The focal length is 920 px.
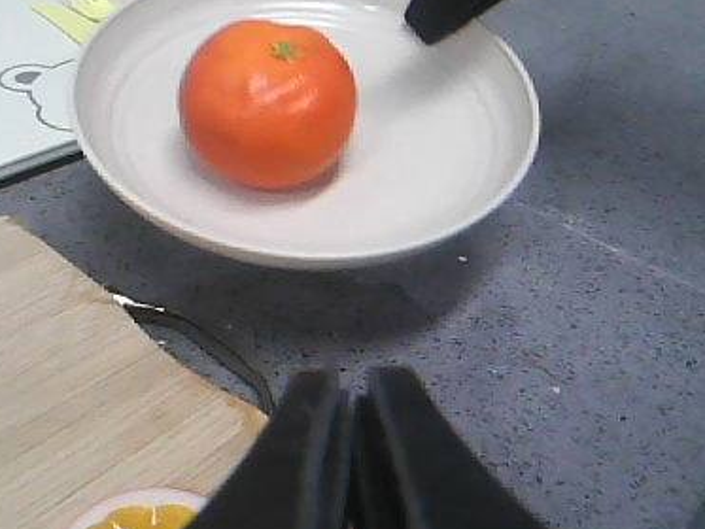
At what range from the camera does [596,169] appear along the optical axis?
1.723ft

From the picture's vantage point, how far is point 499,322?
40.9 centimetres

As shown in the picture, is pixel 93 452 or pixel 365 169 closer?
pixel 93 452

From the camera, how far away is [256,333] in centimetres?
38.9

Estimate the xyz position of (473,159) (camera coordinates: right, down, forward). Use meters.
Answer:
(0.053, -0.046, 0.402)

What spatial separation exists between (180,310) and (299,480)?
314mm

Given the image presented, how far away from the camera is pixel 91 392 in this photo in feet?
1.098

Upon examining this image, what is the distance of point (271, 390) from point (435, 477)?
10.96 inches

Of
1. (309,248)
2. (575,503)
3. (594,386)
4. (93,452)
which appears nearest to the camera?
(93,452)

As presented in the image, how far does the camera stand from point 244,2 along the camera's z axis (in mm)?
447

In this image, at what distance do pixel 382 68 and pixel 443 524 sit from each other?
38.1 centimetres

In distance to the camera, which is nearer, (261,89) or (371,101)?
(261,89)

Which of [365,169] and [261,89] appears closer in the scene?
[261,89]

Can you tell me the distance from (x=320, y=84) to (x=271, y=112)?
0.082ft

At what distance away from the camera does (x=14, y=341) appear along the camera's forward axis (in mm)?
352

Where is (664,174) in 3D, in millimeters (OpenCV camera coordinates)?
(177, -51, 526)

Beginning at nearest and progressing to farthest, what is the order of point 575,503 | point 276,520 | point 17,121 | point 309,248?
point 276,520 → point 575,503 → point 309,248 → point 17,121

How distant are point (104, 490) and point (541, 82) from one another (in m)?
0.420

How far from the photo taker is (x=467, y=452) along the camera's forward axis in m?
0.097

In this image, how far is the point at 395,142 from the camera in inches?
16.45

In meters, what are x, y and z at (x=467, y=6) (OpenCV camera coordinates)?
(0.053, -0.119, 0.423)

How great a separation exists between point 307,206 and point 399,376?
10.50 inches

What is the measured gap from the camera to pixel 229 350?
37.6 cm
